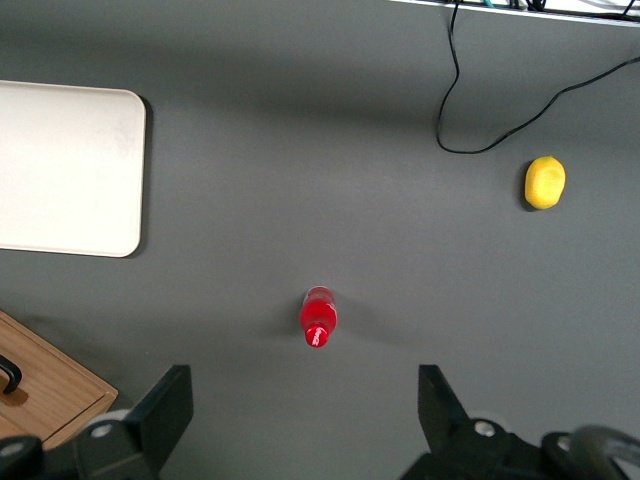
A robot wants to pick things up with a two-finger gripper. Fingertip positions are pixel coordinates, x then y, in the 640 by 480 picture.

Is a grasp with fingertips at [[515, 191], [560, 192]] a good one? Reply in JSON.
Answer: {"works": true}

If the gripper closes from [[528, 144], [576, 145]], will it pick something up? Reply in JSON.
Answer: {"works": false, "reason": "misses"}

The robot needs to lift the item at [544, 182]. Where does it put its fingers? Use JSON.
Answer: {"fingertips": [[535, 211], [538, 155]]}

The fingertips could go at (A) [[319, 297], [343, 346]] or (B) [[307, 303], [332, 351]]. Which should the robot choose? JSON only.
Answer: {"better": "B", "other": "slips"}

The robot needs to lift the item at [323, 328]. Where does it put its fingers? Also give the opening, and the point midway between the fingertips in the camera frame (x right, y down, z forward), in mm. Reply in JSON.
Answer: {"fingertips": [[298, 323], [339, 324]], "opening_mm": 52, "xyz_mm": [-7, 106, 486]}

